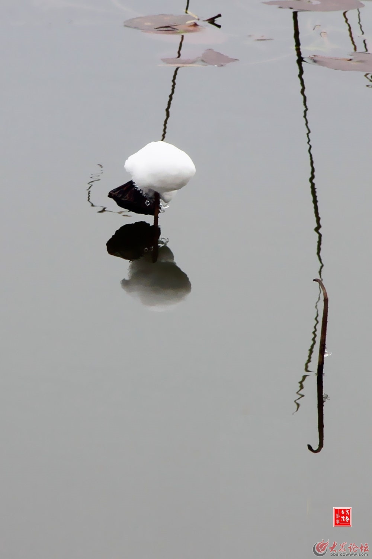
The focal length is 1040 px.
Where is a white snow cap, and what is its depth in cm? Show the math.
Position in the image: (160, 169)
Endpoints: (124, 165), (194, 173)
Size in pixels = √((194 − 124)² + (173 − 165)²) = 70 px
Actual size ≈ 9.6 cm
Depth = focal length × actual size ÷ size in pixels = 1040 × 9.6 ÷ 70 = 142.6 cm
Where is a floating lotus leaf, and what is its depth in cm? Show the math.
Position in the image: (204, 59)
Endpoints: (163, 61), (238, 59)
Size in pixels = √((238 − 163)² + (61 − 59)²) = 75 px
Actual size ≈ 14.9 cm
Depth = focal length × actual size ÷ size in pixels = 1040 × 14.9 ÷ 75 = 206.6 cm
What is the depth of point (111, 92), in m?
1.889
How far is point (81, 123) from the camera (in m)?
1.773
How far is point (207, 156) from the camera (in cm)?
169.2
